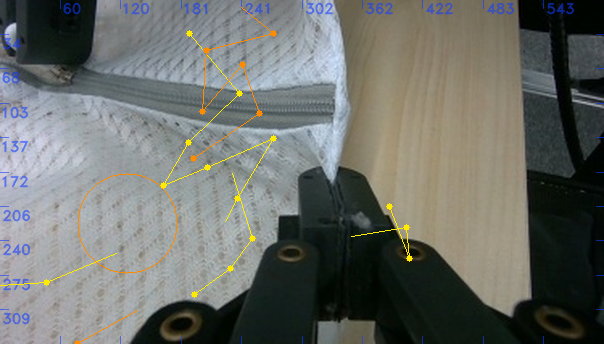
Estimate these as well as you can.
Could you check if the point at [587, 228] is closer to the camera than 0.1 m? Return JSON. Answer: {"estimate": false}
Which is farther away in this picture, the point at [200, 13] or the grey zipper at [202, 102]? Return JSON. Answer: {"estimate": "point at [200, 13]"}
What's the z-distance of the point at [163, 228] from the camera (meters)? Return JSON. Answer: {"estimate_m": 0.126}
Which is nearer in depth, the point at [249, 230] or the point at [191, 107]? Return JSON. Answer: {"estimate": "point at [249, 230]"}
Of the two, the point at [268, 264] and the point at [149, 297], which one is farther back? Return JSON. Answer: {"estimate": "point at [149, 297]"}
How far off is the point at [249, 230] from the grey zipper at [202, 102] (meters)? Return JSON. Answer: {"estimate_m": 0.061}
